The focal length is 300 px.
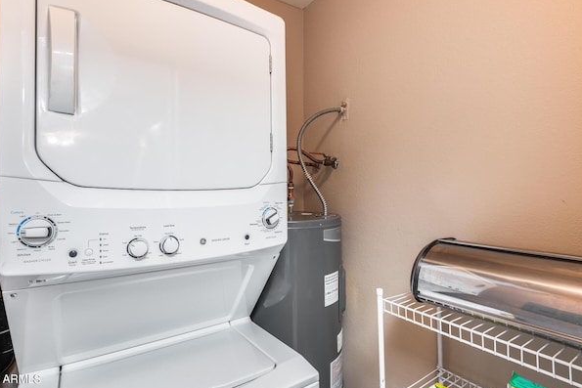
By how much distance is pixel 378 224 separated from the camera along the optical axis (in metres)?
1.46

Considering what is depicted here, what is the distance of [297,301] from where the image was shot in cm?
129

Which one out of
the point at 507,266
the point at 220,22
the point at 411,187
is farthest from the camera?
the point at 411,187

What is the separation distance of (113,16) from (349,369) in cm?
187

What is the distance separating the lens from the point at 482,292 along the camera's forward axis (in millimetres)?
806

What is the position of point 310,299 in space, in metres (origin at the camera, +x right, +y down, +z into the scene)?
(0.09, 0.47, 1.32)

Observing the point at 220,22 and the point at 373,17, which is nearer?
the point at 220,22

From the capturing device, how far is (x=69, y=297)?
2.81 ft

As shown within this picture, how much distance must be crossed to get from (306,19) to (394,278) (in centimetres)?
172

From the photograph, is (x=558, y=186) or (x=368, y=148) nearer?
(x=558, y=186)

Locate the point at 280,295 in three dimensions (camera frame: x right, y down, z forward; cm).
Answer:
(-5, 45, 131)

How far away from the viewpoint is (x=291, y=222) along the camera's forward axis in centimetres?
129

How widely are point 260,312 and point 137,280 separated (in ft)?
1.99

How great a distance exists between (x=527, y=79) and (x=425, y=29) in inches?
18.4

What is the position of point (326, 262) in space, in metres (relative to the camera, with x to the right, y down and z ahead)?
(0.16, 0.32, 1.38)

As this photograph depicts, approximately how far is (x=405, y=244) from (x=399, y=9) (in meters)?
1.06

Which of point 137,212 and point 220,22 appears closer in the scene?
point 137,212

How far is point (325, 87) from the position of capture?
1790 millimetres

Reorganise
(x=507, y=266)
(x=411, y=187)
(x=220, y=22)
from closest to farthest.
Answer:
(x=507, y=266)
(x=220, y=22)
(x=411, y=187)

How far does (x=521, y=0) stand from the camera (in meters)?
0.94

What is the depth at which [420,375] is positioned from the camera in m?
1.26

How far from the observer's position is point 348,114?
1.61 metres

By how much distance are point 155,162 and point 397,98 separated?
106cm
